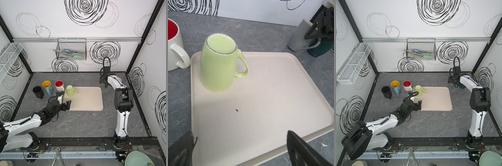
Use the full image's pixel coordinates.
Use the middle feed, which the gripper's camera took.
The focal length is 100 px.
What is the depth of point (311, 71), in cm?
40.1
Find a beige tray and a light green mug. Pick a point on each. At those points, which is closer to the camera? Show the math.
Beige tray: pixel (268, 105), depth ≈ 26.2 cm
Light green mug: pixel (217, 68), depth ≈ 18.7 cm
Comparison: 18.7 < 26.2
Answer: light green mug
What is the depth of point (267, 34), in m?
0.467
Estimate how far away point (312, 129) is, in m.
0.258
